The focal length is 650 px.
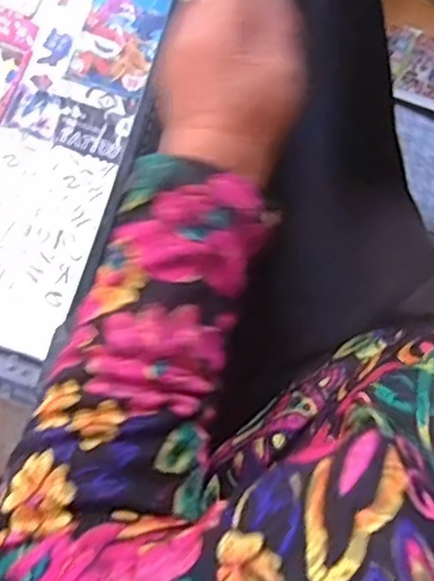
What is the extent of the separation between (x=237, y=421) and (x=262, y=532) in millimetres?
302

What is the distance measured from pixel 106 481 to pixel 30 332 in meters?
0.45

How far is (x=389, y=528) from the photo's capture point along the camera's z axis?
174 millimetres

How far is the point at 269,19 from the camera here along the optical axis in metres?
0.33

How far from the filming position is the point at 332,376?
1.165 ft

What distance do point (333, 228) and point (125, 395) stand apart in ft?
0.55

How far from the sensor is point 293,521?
183 millimetres

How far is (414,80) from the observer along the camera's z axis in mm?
777

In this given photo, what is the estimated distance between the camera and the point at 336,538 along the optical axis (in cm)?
17.8

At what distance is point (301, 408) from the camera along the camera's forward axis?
0.35m

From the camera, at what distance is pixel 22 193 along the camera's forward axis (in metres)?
0.74

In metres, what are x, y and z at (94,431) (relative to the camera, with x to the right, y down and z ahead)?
(-0.053, 0.058, 0.314)

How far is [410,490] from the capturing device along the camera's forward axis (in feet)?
0.61

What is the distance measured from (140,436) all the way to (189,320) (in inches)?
2.14

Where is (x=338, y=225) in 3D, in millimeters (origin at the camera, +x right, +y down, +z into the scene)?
(77, -42, 409)

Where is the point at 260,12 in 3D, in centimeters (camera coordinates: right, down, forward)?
(2.3, -14.8, 32.5)
